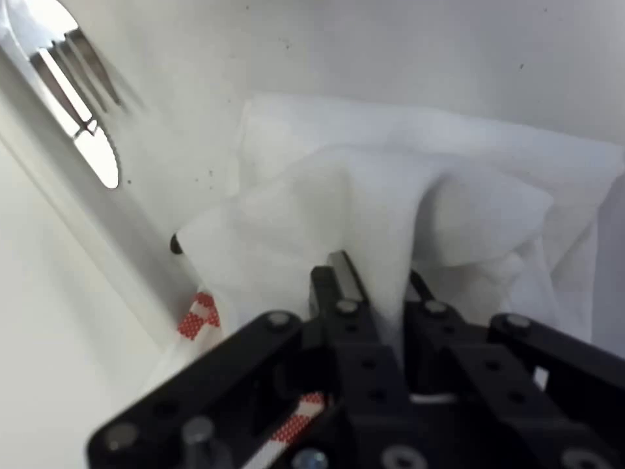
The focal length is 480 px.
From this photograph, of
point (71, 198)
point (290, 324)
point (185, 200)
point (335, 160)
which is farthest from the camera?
point (185, 200)

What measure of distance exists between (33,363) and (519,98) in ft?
0.85

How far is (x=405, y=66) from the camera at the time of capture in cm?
21.1

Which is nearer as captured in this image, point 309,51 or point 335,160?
point 335,160

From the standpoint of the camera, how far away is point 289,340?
113 mm

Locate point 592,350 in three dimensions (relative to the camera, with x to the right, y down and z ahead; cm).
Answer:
(6.6, 2.8, 12.0)

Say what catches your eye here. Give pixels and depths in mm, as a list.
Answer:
- white towel (382, 196): 145 mm

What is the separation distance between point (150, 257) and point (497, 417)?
16.7 centimetres

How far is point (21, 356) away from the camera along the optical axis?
0.23 meters

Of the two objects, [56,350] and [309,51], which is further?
[56,350]

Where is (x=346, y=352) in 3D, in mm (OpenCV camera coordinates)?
(7, 25, 104)

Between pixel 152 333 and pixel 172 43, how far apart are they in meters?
0.13

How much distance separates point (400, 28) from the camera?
20.8 centimetres

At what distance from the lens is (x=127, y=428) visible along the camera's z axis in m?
0.08

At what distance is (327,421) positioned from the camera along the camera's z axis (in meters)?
0.09

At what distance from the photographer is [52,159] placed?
195 mm

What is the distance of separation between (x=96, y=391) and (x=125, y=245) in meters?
0.08

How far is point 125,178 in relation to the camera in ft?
0.70
